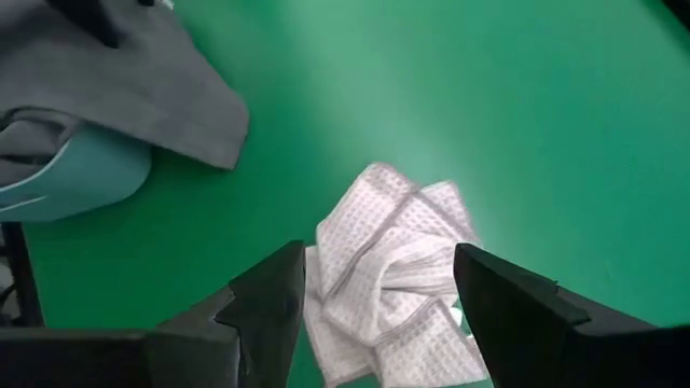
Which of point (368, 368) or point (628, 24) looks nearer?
point (368, 368)

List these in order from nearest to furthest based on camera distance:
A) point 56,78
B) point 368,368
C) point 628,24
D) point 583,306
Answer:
point 583,306 < point 56,78 < point 368,368 < point 628,24

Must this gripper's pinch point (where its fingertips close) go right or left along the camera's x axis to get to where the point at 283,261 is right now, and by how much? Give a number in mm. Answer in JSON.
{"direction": "left", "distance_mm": 27}

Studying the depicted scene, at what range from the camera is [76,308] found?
1.159 ft

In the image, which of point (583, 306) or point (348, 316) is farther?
point (348, 316)

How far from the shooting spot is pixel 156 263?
355mm

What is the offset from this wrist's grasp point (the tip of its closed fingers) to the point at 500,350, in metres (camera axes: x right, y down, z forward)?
(0.025, 0.017, -0.028)

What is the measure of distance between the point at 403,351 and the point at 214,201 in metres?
0.236

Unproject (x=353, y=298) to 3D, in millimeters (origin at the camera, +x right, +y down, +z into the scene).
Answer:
(3, 79, 275)

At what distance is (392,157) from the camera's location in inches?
13.92

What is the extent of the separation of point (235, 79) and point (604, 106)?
1.267 feet

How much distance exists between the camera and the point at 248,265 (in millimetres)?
345

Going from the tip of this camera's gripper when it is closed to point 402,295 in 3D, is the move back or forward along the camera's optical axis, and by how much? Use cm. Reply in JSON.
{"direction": "forward", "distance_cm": 17.5}

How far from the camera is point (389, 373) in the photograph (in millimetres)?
292

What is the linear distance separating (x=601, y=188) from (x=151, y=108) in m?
0.408

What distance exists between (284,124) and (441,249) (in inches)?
8.17

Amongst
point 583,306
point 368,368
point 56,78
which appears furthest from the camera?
point 368,368

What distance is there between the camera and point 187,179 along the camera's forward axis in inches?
14.72

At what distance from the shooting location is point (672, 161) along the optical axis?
324mm

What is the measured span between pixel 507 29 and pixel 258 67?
27.5 centimetres

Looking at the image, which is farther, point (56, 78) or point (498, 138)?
point (498, 138)

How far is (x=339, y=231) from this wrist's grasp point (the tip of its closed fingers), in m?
0.202

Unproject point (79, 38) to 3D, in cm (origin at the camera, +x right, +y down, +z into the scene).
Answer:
(-19.7, -11.5, 25.3)

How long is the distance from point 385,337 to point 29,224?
0.405 meters

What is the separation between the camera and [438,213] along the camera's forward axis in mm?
306

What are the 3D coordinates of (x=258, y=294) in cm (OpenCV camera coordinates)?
(-1.8, 2.0, 7.1)

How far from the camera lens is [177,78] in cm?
30.9
